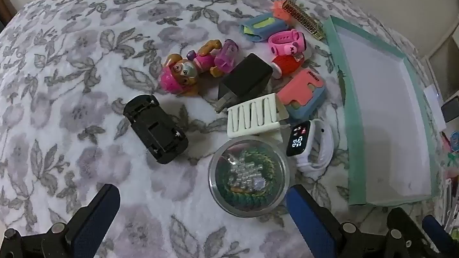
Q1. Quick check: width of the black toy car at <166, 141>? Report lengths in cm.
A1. 3.4

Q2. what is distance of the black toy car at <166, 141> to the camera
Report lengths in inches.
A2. 6.7

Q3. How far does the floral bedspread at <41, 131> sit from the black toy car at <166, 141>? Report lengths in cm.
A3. 18.5

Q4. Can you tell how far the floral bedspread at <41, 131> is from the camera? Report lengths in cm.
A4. 19.8

